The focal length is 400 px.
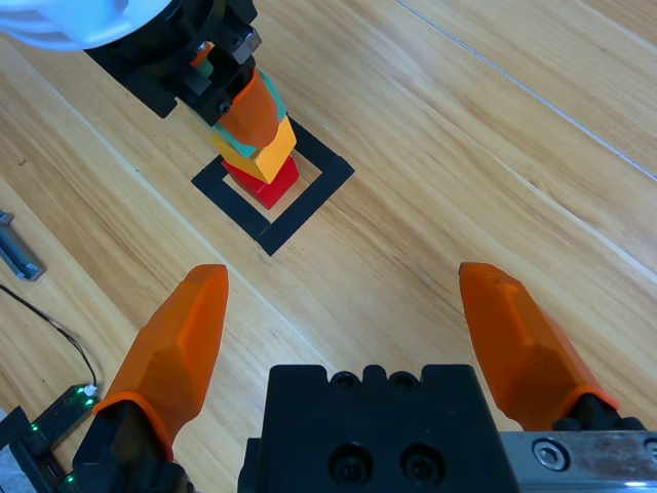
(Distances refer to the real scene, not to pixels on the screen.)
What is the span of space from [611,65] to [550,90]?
5.7 centimetres

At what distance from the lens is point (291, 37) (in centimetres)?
37.9

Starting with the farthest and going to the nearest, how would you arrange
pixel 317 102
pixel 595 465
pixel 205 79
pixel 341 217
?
pixel 317 102
pixel 341 217
pixel 205 79
pixel 595 465

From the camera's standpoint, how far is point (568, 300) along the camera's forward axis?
12.05 inches

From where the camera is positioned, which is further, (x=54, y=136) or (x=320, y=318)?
(x=54, y=136)

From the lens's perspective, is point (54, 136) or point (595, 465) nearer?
point (595, 465)

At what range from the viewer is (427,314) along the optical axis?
313mm

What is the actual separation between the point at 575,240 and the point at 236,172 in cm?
27.1

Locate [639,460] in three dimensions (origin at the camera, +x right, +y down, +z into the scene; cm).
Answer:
(5.7, 3.7, 7.3)

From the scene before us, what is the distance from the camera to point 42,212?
0.360 meters

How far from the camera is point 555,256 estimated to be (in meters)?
0.314

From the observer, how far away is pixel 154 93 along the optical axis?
171mm

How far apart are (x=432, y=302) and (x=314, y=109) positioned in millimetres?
197

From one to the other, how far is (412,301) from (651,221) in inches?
7.83

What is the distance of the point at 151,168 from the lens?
0.360 metres

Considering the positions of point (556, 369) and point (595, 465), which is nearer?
point (595, 465)

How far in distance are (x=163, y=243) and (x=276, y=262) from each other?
10.1 cm

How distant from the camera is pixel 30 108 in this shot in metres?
0.386

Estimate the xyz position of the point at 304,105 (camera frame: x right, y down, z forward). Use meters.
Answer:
(-0.022, -0.135, 0.362)

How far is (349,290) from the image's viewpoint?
0.322 meters

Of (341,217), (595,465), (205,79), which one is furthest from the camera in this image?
(341,217)

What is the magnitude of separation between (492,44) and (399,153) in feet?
0.444

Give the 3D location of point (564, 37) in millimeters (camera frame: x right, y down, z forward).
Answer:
(210, -194, 354)
